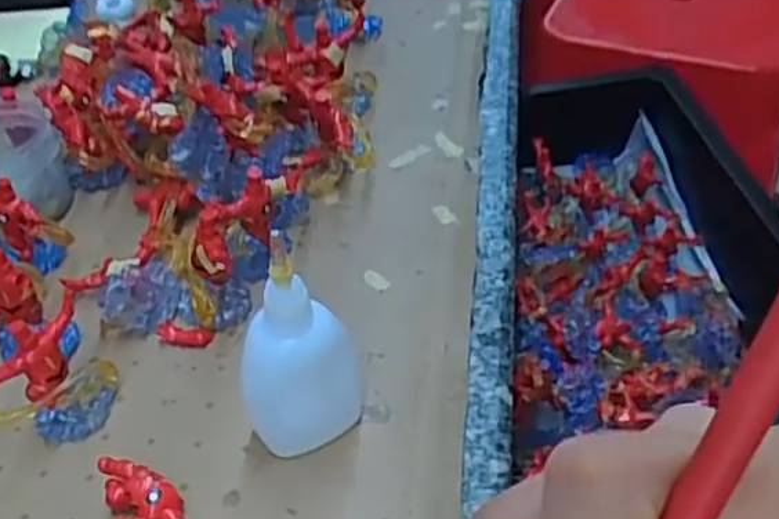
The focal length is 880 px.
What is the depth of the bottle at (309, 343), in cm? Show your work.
Edges: (279, 231), (279, 457)
Physical size ≈ 8.2 cm
Size in the image = 457 - 231 = 226 px
Distance = focal length * physical size / size in the image = 880 * 8.2 / 226 = 31.9 cm
